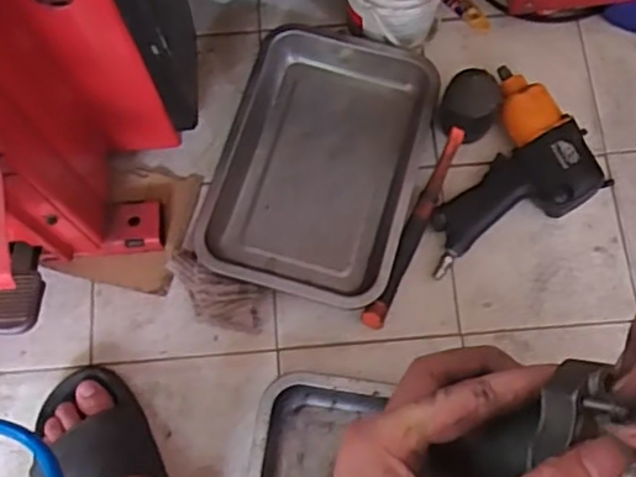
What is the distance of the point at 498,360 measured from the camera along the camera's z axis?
0.306 meters

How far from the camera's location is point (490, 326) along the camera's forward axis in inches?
30.85

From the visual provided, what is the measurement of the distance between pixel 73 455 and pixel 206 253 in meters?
0.236

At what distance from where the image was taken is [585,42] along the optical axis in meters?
0.894

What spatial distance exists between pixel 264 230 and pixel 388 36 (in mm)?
266

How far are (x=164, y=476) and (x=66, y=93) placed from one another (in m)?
0.394

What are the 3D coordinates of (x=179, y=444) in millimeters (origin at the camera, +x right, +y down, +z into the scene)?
(-145, 217, 755)

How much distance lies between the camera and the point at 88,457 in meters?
0.690

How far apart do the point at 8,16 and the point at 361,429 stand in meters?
0.472

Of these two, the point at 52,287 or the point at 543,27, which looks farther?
the point at 543,27

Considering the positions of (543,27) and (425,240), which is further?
(543,27)

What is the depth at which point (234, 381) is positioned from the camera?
0.770 m

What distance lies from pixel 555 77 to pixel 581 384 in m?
0.704

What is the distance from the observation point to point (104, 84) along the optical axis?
70.8 cm

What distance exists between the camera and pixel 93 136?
0.733m

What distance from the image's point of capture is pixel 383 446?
0.845ft

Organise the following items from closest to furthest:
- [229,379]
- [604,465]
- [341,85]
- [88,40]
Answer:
[604,465], [88,40], [229,379], [341,85]

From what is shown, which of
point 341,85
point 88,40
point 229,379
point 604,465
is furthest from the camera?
point 341,85

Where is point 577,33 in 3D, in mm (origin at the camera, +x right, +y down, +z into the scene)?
(333, -262, 899)

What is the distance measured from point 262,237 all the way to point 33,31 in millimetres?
313

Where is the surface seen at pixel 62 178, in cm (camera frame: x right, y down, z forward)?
(-23.8, -5.6, 67.4)

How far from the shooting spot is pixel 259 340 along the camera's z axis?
78.3cm

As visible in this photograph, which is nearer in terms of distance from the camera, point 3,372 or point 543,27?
point 3,372
